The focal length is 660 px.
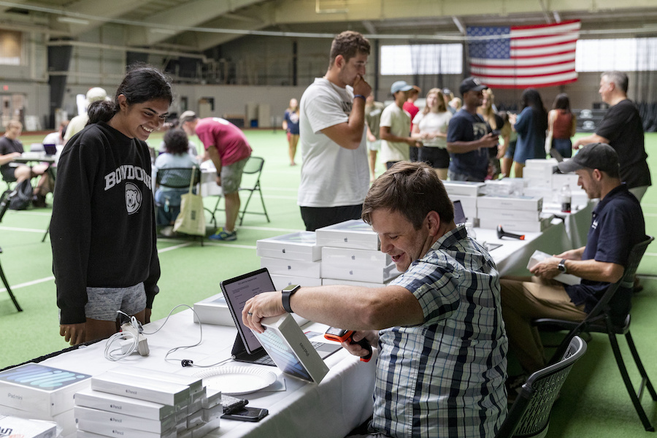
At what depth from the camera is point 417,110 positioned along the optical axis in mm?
11188

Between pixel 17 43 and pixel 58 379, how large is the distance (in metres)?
28.1

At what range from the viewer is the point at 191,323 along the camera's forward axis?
248 centimetres

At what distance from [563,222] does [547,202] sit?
73 cm

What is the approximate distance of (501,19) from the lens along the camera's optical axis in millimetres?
30391

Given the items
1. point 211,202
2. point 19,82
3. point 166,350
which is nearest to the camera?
point 166,350

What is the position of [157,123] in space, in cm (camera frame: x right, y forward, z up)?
(-62, 241, 35)

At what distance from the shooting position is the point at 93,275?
7.64ft

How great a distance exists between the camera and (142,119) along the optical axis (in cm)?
233

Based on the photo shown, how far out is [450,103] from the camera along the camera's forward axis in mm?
13625

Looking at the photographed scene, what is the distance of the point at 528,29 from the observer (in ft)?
78.1

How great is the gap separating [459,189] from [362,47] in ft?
5.24

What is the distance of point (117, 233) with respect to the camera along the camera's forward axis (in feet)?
7.68

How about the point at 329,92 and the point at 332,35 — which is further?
the point at 332,35

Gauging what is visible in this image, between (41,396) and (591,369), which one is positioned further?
(591,369)

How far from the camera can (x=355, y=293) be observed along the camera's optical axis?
5.01 feet

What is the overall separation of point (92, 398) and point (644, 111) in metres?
33.2

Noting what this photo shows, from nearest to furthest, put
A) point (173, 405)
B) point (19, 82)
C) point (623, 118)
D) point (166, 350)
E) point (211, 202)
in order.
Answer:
point (173, 405) < point (166, 350) < point (623, 118) < point (211, 202) < point (19, 82)

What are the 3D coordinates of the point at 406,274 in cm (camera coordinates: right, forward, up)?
(19, 159, -13)

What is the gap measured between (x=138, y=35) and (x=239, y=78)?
746cm

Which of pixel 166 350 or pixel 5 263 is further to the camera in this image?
pixel 5 263

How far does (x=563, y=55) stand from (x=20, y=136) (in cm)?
1944

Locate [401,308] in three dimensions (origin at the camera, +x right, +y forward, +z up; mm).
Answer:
(168, 1514, -204)
